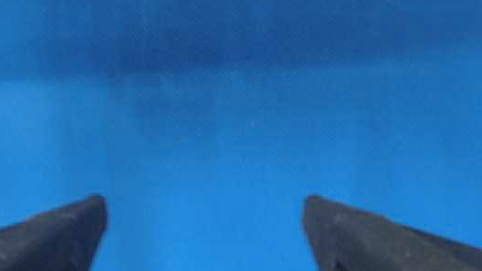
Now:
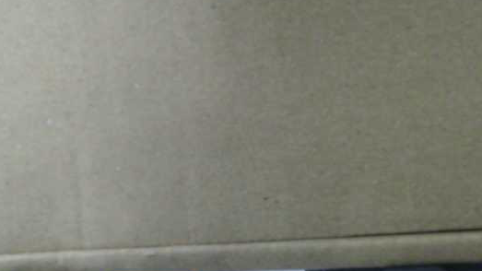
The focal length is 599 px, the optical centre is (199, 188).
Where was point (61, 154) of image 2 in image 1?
out of view
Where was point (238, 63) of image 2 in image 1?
out of view
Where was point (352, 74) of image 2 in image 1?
out of view
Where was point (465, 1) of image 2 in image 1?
out of view
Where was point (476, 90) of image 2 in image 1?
out of view
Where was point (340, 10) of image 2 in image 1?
out of view
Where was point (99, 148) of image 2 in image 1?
out of view
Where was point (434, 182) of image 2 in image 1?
out of view
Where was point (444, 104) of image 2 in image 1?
out of view
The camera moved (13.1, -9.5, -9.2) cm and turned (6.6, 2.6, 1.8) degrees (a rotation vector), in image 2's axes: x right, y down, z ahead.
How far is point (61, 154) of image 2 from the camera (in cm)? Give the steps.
Match in image 1: out of view, so can't triangulate
Depth by eye: about 9.3 cm
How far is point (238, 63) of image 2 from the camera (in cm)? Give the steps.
Match in image 1: out of view, so can't triangulate
Depth by eye: about 8.6 cm
